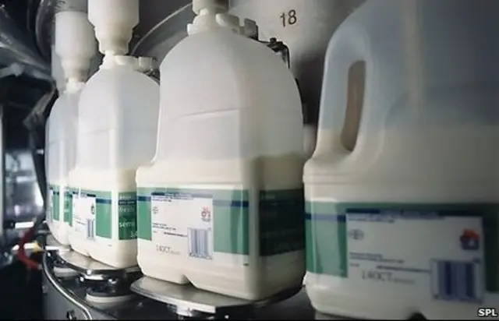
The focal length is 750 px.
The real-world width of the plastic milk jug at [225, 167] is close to 12.9 cm.
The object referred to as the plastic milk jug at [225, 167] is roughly 22.0 cm long.
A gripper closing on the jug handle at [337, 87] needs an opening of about 3.3 cm.
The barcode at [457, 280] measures 3.4 cm across.
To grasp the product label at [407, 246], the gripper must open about 5.8 cm.
